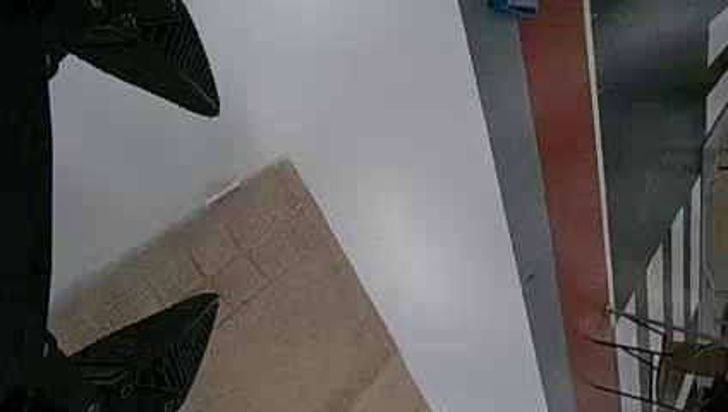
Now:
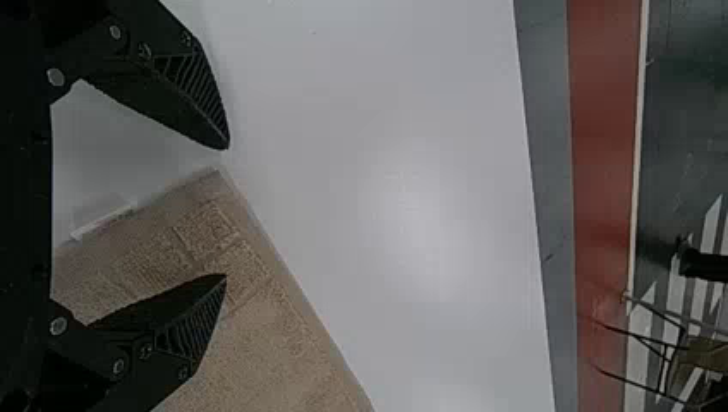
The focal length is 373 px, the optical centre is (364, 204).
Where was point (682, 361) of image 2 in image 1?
[669, 367]
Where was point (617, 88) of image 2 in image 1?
[574, 116]
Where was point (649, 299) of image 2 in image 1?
[631, 310]
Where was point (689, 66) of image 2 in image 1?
[635, 92]
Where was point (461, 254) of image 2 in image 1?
[455, 271]
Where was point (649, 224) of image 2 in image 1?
[621, 239]
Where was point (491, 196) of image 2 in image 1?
[474, 225]
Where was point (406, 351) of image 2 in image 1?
[421, 349]
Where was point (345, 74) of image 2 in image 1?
[369, 150]
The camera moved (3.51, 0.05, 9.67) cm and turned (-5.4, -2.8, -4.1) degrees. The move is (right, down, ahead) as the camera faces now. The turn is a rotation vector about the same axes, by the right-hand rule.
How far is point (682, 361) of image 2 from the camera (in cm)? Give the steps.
Match in image 1: (669, 367)
Lens distortion: small
Without the rotation = (669, 367) rotated by (5.4, 2.8, 4.1) degrees = (676, 354)
Disparity in y = 354 - 361 = -7 px, too small to triangulate
Depth by eye ≈ 274.3 cm
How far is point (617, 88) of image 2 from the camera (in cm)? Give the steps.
Match in image 1: (574, 116)
Lens distortion: small
Without the rotation = (574, 116) rotated by (5.4, 2.8, 4.1) degrees = (612, 92)
Disparity in x = 612 - 617 = -5 px, too small to triangulate
Depth by eye ≈ 221.7 cm
